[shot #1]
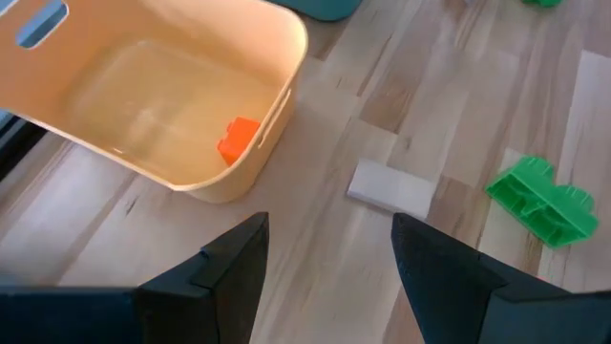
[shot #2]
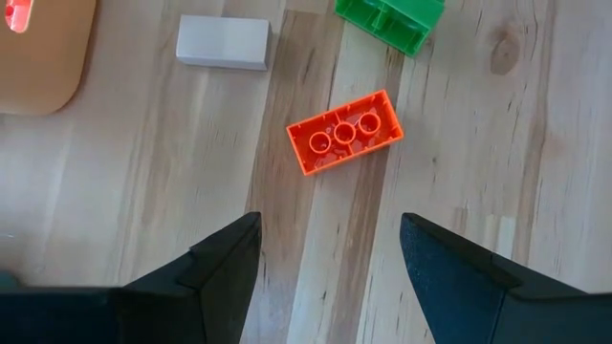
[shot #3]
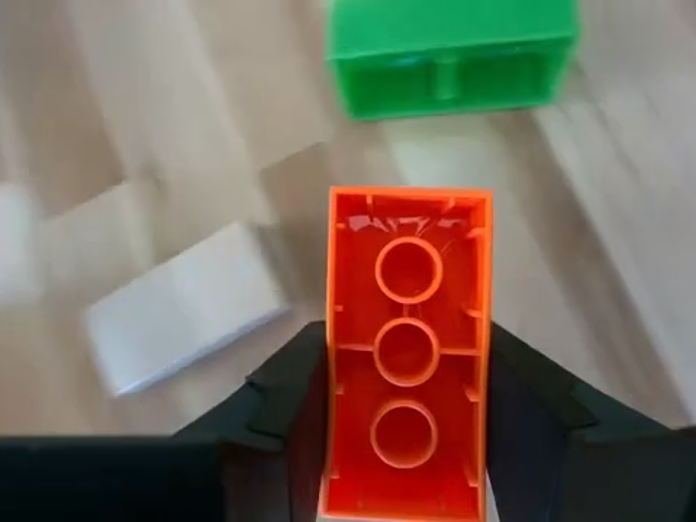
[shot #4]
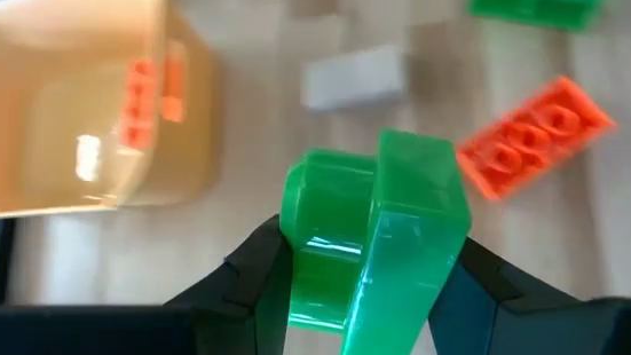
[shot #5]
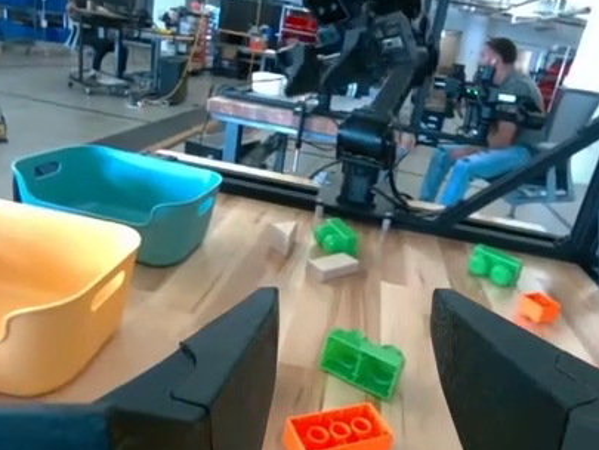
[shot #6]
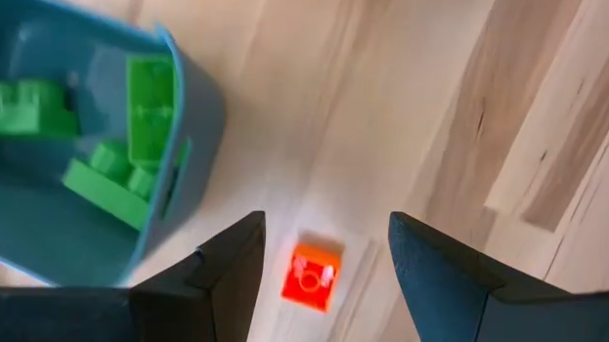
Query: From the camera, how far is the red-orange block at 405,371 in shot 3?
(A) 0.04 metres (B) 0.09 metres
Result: (B)
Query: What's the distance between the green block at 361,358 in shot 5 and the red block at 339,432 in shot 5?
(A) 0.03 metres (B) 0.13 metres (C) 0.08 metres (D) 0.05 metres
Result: (C)
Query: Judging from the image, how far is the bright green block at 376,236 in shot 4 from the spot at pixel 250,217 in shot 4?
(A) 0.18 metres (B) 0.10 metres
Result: (A)
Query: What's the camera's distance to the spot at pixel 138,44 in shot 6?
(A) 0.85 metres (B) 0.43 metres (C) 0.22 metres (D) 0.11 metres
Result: (C)
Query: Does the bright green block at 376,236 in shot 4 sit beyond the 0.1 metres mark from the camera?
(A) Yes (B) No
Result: (B)
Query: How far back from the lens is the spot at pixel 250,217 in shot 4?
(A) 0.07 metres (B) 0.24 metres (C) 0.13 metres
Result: (B)
